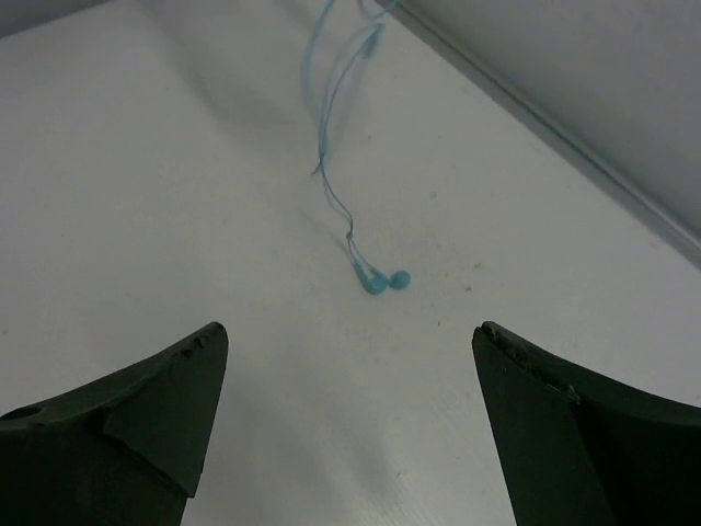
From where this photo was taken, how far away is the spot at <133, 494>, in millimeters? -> 86 millimeters
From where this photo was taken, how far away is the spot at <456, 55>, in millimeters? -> 570 millimeters
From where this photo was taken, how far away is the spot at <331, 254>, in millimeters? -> 408 millimeters
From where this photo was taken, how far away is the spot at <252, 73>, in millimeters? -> 505 millimeters
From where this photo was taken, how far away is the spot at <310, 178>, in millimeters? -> 446 millimeters
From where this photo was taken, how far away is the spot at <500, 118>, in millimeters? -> 507 millimeters
